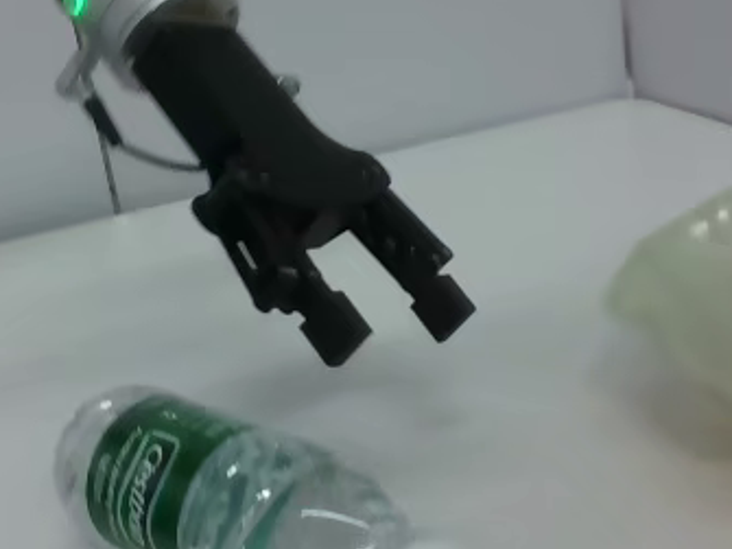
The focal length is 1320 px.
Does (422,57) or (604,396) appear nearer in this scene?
(604,396)

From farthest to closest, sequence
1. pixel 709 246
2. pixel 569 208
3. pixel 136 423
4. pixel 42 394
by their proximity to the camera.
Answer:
pixel 569 208 > pixel 42 394 > pixel 709 246 > pixel 136 423

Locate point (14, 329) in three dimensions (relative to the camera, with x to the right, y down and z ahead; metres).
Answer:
(-0.203, 0.032, 0.757)

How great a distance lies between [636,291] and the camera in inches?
22.07

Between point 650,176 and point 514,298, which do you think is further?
point 650,176

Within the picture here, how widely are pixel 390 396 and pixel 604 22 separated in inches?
20.16

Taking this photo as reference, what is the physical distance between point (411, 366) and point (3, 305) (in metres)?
0.292

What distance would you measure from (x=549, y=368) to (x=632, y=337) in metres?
0.046

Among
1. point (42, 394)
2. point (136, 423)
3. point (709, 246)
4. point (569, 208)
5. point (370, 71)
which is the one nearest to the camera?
point (136, 423)

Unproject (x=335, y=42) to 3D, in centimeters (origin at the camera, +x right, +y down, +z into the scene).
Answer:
(-2.2, -16.9, 95.9)

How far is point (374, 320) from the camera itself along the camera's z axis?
0.693m

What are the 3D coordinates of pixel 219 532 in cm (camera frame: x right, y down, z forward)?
(-4.8, 8.5, 43.4)

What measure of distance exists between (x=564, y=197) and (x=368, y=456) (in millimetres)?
333

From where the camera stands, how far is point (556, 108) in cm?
103.3

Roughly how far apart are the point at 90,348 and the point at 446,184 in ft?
0.963

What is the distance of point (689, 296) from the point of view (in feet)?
1.827

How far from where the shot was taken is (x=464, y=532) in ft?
1.609

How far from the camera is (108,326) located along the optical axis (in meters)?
0.737

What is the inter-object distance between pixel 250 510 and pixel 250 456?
20mm

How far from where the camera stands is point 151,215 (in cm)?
93.1

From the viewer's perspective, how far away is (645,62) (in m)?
1.018

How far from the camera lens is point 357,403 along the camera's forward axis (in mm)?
604

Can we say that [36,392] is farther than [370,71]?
No
